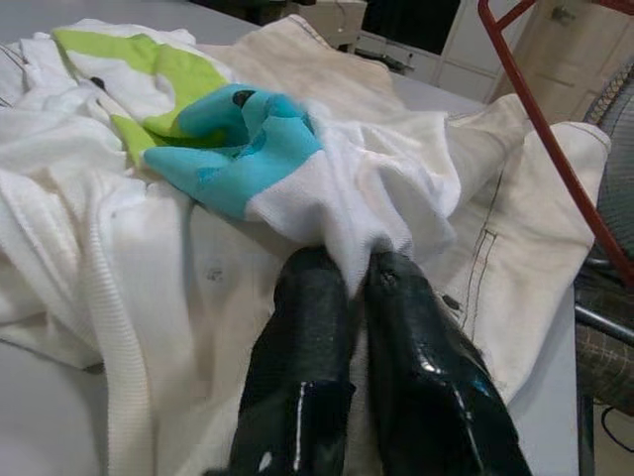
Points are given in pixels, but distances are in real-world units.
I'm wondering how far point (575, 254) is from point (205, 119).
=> Approximately 225 millimetres.
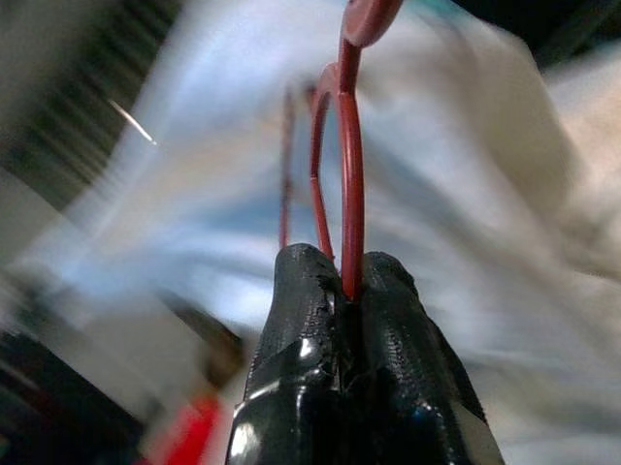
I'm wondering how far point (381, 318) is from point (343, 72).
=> Approximately 49 millimetres.
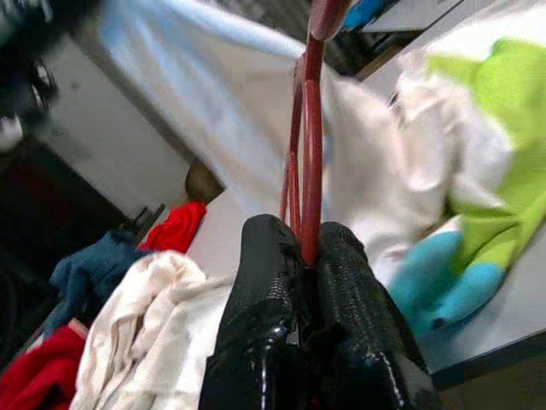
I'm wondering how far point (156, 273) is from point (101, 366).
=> Approximately 143 millimetres.
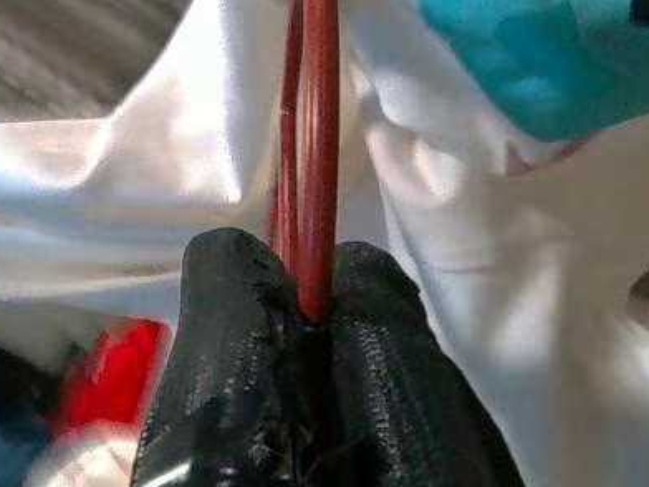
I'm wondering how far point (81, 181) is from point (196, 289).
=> Approximately 136 millimetres.
